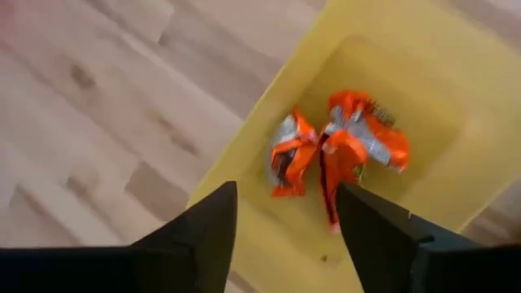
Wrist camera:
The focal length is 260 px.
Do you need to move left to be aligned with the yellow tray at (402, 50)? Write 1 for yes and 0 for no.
0
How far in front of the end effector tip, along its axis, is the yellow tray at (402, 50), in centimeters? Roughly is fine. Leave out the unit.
11
